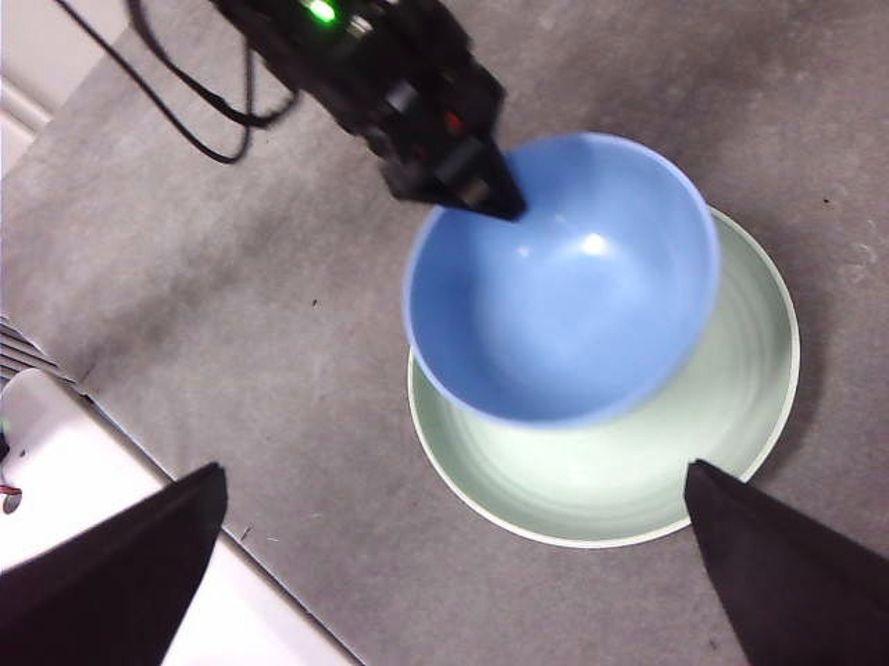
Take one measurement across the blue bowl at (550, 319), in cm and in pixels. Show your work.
True size ≈ 14.1 cm
Edge pixels: (434, 382), (695, 189)
Size in pixels = sqrt((695 - 434)^2 + (382 - 189)^2) = 325 px
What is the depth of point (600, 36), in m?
0.437
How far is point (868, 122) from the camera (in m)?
0.340
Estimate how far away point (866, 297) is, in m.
0.305
